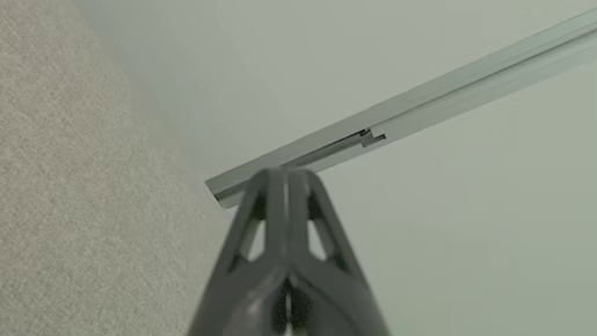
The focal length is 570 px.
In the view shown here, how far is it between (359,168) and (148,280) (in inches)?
21.24

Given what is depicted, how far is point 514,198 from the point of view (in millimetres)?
863

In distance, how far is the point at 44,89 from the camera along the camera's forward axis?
315 millimetres

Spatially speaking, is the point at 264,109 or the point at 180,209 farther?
the point at 264,109

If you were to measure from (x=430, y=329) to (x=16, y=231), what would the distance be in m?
0.869

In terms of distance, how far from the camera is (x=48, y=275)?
0.833 ft

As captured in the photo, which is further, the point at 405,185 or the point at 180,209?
the point at 405,185

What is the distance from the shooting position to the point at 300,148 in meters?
0.806

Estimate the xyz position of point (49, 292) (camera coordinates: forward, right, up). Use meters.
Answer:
(0.250, -0.109, -0.054)

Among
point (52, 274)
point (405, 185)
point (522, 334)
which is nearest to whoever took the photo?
point (52, 274)

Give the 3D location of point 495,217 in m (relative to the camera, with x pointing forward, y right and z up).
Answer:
(0.880, 0.309, -0.075)

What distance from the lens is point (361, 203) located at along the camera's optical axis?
86.1cm

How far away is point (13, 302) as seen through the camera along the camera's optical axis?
0.229 metres

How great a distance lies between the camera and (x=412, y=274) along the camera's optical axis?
93.2cm

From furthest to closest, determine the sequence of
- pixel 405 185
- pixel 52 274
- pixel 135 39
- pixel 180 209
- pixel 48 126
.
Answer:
pixel 405 185, pixel 135 39, pixel 180 209, pixel 48 126, pixel 52 274

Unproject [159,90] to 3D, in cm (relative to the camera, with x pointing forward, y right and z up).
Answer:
(73.8, -17.9, 10.2)

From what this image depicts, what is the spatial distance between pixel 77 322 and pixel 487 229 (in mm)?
749

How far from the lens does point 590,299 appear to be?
97.6cm

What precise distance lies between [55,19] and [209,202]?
18.9 centimetres

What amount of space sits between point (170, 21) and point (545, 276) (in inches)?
28.38

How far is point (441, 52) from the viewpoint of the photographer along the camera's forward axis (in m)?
0.735

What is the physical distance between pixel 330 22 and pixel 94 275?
0.505 metres
